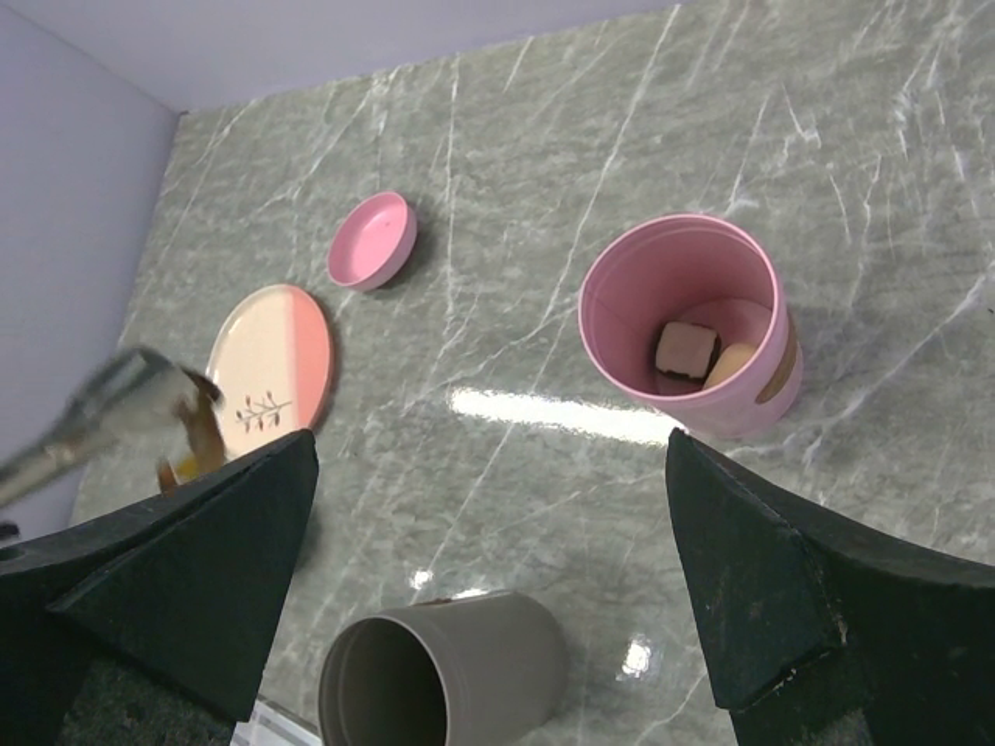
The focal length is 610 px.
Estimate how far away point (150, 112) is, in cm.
93.5
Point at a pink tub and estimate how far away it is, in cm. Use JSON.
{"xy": [684, 317], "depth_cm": 46.2}
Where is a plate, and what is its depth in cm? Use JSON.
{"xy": [272, 366], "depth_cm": 69.6}
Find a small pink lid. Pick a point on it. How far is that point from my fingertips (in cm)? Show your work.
Where the fingertips would meet: pixel (487, 445), depth ≈ 14.9 cm
Small pink lid: pixel (372, 240), depth ≈ 66.4 cm
Ahead = object depth - fingertip depth = 66.4 - 14.9 = 51.5 cm
Right of the fingertips ≈ -14.3 cm
Down from the fingertips ≈ -15.9 cm
Total distance = sqrt(ahead^2 + right^2 + down^2) = sqrt(51.5^2 + (-14.3)^2 + (-15.9)^2) = 55.8 cm
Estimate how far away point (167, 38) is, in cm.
77.2
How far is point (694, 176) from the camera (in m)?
0.500
